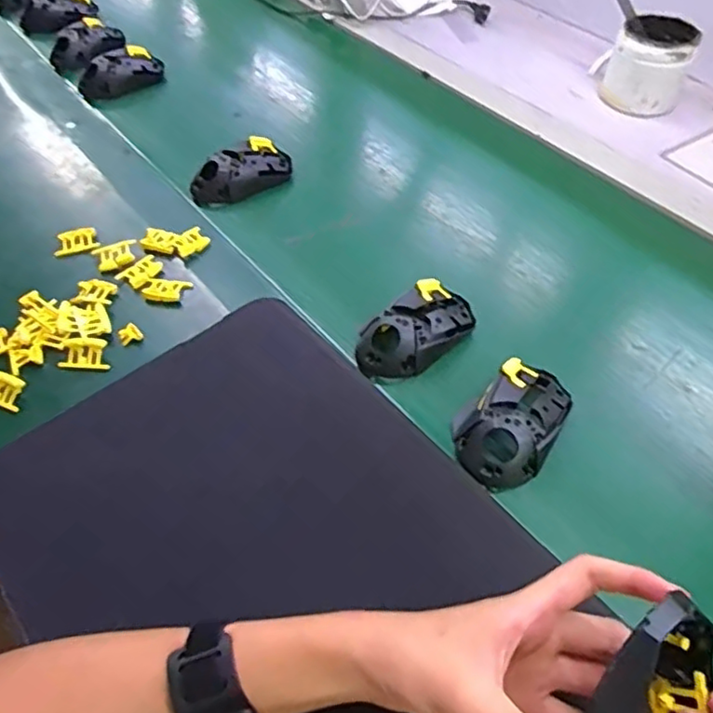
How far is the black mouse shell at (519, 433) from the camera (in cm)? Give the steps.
Opposite edges: (555, 376), (471, 476)
Real size ~ 10.2 cm
Size in pixels = sqrt((555 - 471)**2 + (476 - 376)**2) = 131 px
Focal length ~ 630 px
Depth = focal length * real size / size in pixels = 630 * 10.2 / 131 = 49.1 cm
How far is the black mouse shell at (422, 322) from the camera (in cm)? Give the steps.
Opposite edges: (364, 375), (458, 294)
Real size ~ 11.0 cm
Size in pixels = sqrt((458 - 364)**2 + (375 - 294)**2) = 124 px
Depth = focal length * real size / size in pixels = 630 * 11.0 / 124 = 55.9 cm
